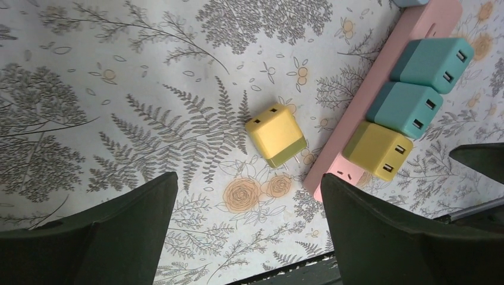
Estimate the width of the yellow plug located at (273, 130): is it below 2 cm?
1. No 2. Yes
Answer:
1.
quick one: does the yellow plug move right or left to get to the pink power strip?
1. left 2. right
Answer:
2.
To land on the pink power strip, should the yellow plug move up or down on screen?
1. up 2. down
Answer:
1.
